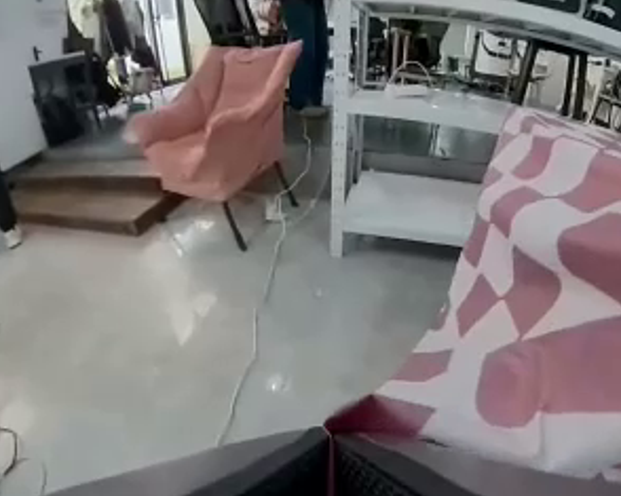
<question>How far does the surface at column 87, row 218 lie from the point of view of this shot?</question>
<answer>1.61 metres</answer>
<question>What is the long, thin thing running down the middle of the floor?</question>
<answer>A white cable</answer>
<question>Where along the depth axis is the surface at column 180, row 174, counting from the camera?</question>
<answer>1.39 metres</answer>
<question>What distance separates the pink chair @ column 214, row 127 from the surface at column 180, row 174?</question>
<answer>0.33 metres</answer>
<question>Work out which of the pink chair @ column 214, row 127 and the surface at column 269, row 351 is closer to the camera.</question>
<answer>The surface at column 269, row 351</answer>
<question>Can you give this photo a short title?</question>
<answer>Cluttered room with shiny floor</answer>
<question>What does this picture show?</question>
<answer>It shows an indoor space with a pink armchair by a low wooden step, a white shelving unit, a pink and white checked cloth on the right, and a white cord running across a glossy grey floor.</answer>
